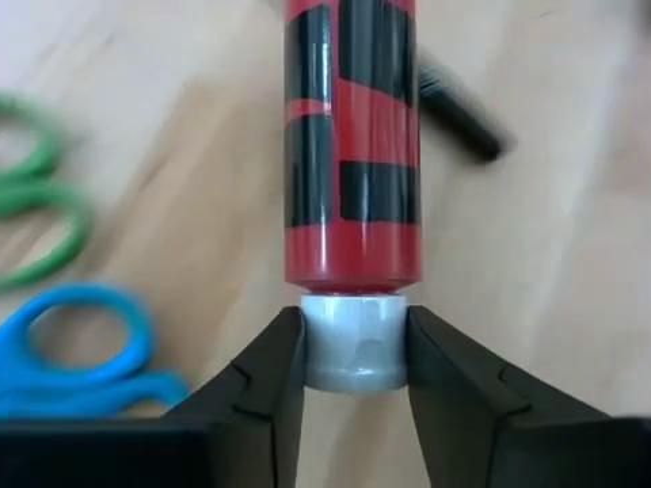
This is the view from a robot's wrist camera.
What depth does the camera see the spot at (502, 389) at? Use centimetres. -> The spot at (502, 389) sits about 6.6 centimeters away.
Distance of the spot at (525, 182) from the lens? Use centimetres. -> Roughly 14.8 centimeters from the viewpoint.
Say the depth of the spot at (464, 143). Use centimetres. -> Maybe 13.9 centimeters.
